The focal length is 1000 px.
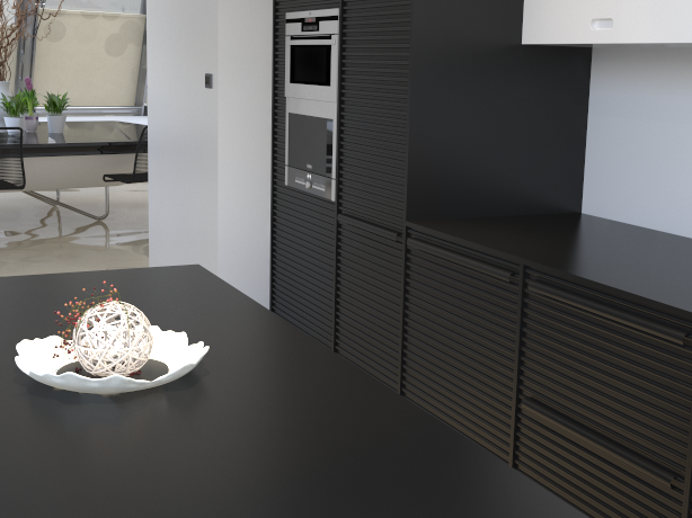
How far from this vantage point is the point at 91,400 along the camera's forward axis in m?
1.70

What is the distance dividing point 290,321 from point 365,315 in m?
0.87

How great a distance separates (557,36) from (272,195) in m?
1.86

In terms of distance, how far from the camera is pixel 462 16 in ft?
12.0

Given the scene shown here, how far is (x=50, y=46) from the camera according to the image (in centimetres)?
1122

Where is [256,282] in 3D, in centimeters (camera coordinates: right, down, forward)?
(-45, 12, 505)

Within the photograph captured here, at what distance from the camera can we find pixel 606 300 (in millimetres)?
2711

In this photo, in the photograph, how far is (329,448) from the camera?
4.95ft

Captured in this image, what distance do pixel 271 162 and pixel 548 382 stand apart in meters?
2.37

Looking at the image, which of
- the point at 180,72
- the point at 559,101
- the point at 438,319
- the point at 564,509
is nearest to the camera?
the point at 564,509

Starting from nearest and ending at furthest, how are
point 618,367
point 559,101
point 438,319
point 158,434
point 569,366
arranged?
point 158,434 < point 618,367 < point 569,366 < point 438,319 < point 559,101

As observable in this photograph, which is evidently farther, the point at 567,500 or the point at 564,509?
the point at 567,500

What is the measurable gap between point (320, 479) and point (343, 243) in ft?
9.45

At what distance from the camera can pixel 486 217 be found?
3.84m

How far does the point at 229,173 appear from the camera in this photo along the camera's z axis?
488cm

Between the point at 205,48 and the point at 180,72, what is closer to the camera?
the point at 205,48

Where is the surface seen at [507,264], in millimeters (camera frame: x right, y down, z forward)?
(509, 16, 3131)

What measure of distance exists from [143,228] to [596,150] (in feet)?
17.5

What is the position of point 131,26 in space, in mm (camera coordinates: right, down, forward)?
(-2497, -2710, 11674)

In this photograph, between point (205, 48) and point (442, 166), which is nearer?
point (442, 166)

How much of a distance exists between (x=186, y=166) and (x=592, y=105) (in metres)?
2.33

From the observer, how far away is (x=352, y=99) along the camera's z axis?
408cm

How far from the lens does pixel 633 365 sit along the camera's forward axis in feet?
8.60
